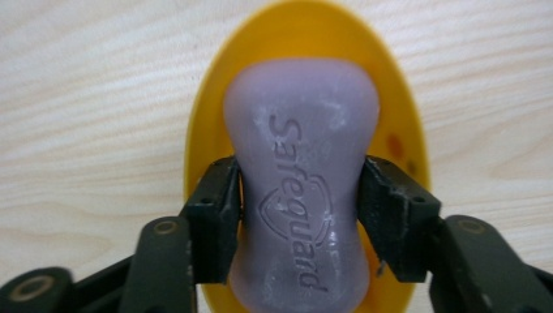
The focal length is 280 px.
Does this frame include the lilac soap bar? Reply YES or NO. YES
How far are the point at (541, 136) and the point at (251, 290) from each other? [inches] Best guess: 6.4 inches.
